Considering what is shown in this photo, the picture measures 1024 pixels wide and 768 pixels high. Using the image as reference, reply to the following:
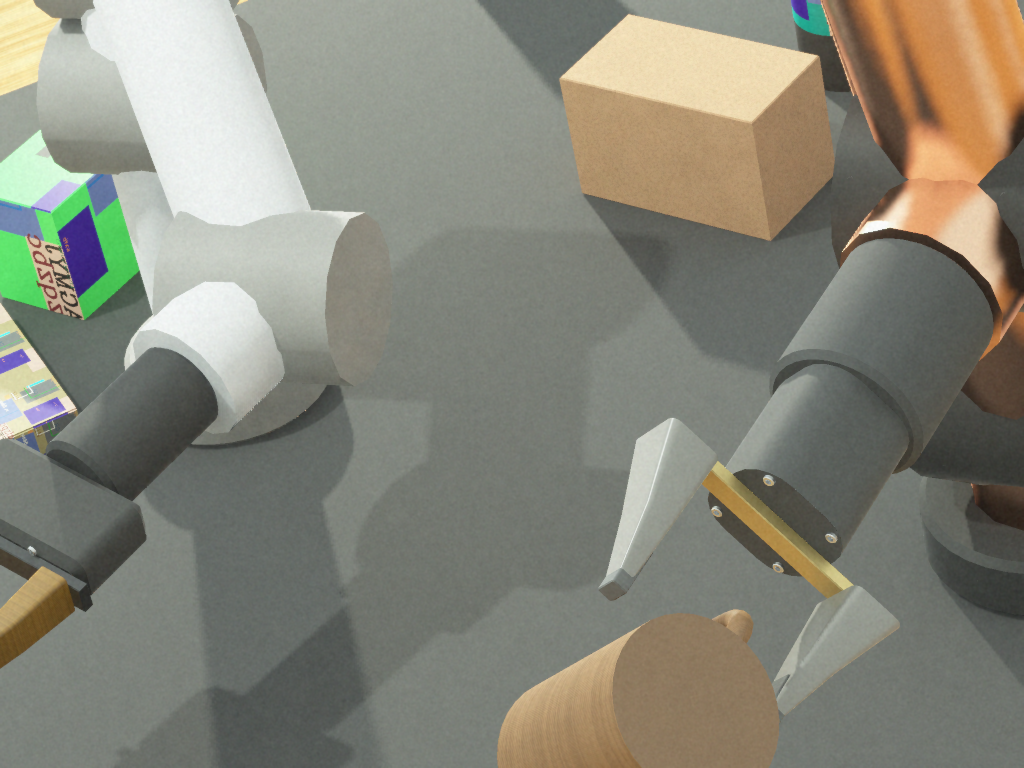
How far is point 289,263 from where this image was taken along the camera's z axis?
1738mm

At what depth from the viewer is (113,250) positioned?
2088 mm

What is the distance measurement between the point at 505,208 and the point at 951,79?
67.1 centimetres

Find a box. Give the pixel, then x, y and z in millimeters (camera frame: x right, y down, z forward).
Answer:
(699, 125), at (106, -146, 2000)

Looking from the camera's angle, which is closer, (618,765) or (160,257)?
(618,765)

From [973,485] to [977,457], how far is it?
0.158 feet

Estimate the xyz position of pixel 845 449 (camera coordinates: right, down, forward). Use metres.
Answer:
(0.132, 0.026, 1.409)

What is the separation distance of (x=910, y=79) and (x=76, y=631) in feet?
2.019

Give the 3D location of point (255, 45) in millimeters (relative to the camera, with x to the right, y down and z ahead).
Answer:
(-137, -180, 1893)

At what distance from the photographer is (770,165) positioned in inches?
78.82

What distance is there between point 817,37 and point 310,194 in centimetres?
31.9

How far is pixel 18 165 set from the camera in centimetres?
208.2

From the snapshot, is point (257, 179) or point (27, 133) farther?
point (27, 133)

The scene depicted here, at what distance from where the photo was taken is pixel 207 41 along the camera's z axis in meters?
1.802

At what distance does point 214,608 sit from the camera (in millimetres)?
1851

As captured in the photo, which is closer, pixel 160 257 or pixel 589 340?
pixel 160 257

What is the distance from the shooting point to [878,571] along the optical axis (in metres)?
1.782

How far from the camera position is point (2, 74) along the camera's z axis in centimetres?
369.3
